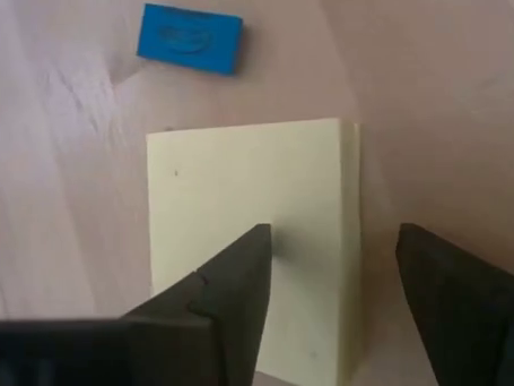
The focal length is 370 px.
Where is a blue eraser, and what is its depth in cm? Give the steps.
Pixel: (189, 39)
Edge pixels: (185, 65), (194, 11)
Apparent size = √((194 − 185)² + (65 − 11)²) = 55 px
True size ≈ 1.8 cm
Depth = focal length × true size / apparent size = 370 × 1.8 / 55 = 12.1 cm
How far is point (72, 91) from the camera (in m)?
0.16
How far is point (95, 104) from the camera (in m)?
0.15
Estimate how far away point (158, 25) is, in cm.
13.1
